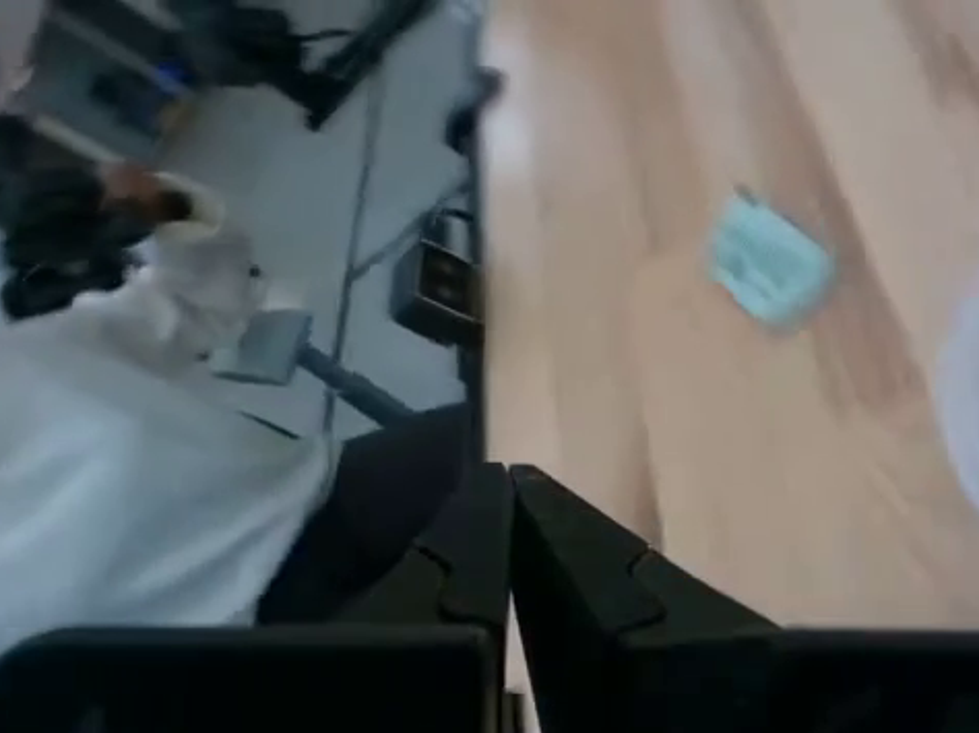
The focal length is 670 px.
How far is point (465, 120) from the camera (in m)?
0.498
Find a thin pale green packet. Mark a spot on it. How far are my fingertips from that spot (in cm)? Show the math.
Where the fingertips would meet: pixel (504, 490), depth ≈ 10.9 cm
Thin pale green packet: pixel (773, 267), depth ≈ 24.7 cm
Forward = object depth - fingertip depth = 24.7 - 10.9 = 13.8 cm
Right of the fingertips ≈ 11.4 cm
Down from the fingertips ≈ -5.9 cm
Total distance = √(forward² + right² + down²) = √(13.8² + 11.4² + (-5.9)²) = 18.8 cm
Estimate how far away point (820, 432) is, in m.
0.214
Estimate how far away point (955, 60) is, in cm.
22.4
